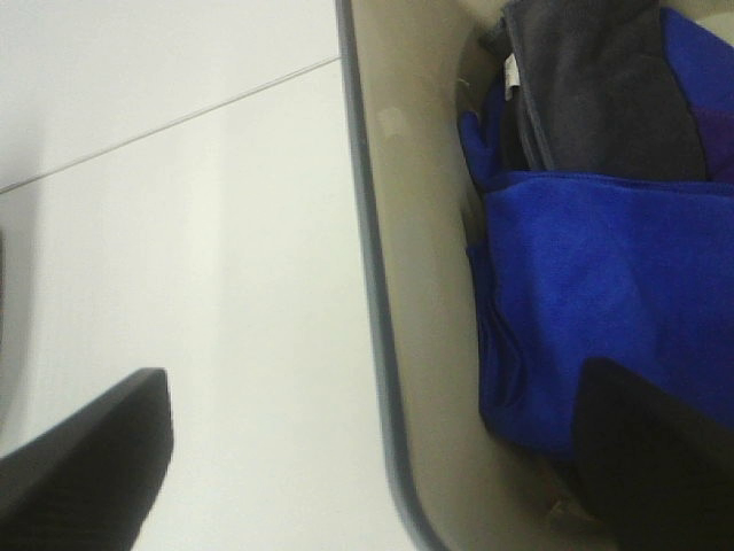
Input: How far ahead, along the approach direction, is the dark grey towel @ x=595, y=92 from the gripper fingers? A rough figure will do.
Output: 24cm
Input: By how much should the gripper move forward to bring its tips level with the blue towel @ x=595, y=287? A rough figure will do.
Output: 16cm
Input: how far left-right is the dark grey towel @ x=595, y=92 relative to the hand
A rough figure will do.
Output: right 14cm
